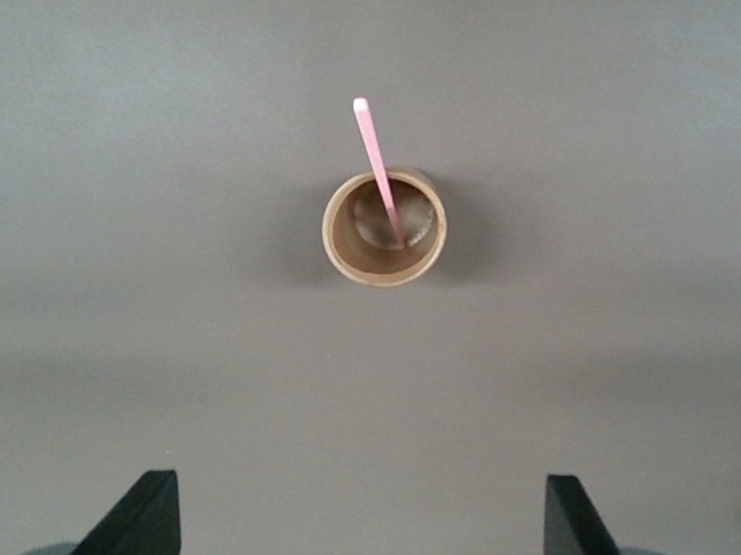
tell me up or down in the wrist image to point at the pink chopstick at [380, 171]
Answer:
up
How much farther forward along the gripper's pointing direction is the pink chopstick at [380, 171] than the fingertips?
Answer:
9.3 inches
